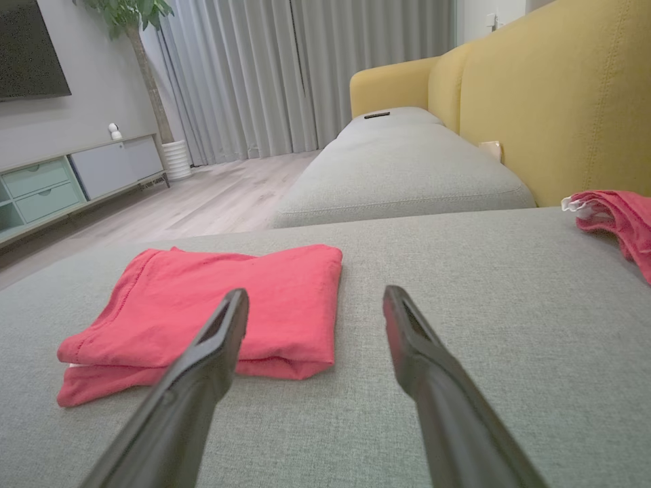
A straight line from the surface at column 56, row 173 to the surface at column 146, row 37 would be 2.3 m long.
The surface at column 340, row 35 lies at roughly 3.5 m from the camera.
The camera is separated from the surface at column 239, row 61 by 3.7 m.
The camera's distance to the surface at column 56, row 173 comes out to 2.1 m.
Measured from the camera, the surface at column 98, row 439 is 0.2 m away.
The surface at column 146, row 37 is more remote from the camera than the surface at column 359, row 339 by 3.3 m.
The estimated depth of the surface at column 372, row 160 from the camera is 0.9 m.
